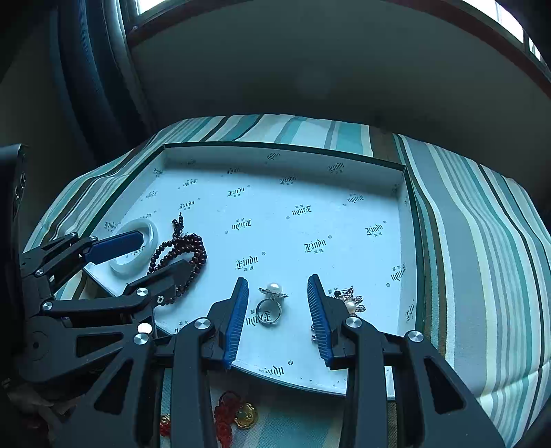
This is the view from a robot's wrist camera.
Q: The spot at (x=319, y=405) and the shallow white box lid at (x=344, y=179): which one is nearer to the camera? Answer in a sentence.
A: The spot at (x=319, y=405) is nearer.
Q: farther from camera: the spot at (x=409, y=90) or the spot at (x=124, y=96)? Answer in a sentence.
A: The spot at (x=124, y=96) is further.
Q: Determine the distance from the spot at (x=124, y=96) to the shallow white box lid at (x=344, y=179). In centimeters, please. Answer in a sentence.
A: It comes to 87.4 cm.
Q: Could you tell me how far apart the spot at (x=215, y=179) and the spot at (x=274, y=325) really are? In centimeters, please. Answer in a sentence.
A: It's about 18.9 cm.
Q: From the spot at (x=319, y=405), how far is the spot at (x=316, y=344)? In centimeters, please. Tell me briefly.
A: 4.6 cm or so.
